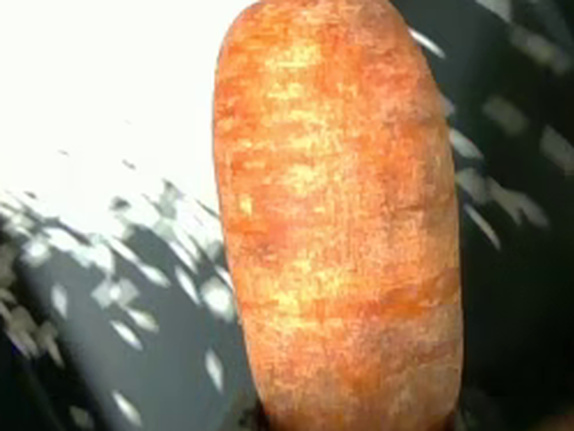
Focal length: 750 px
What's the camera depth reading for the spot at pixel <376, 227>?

78 mm

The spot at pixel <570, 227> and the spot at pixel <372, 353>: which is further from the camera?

The spot at pixel <570, 227>

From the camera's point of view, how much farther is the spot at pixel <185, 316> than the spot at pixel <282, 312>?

115 mm

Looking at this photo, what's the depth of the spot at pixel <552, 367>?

197 mm

